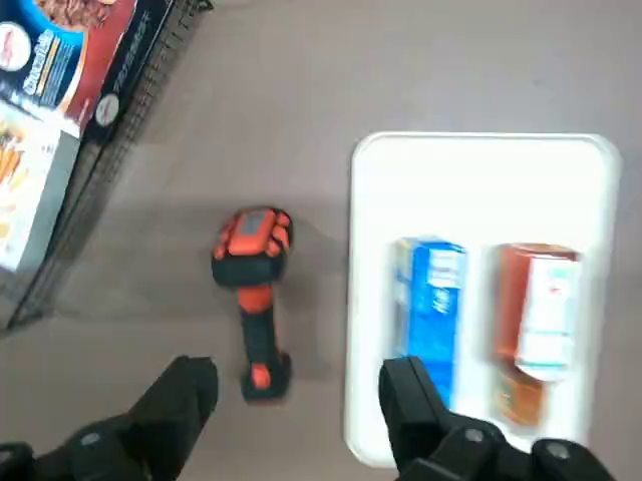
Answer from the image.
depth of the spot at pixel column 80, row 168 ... 42 centimeters
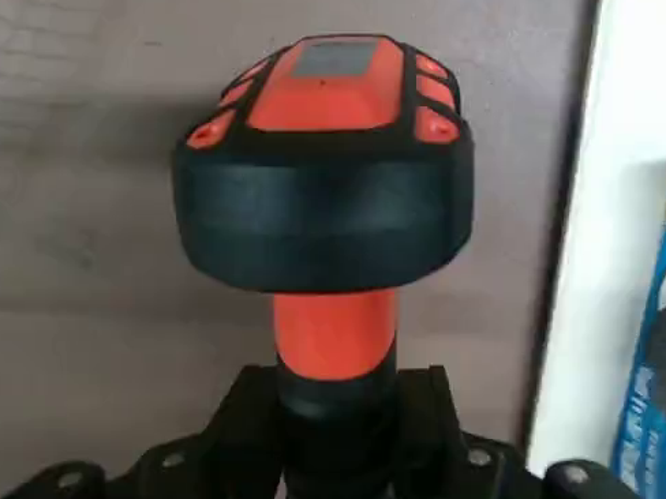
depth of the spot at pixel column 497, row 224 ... 24 centimeters
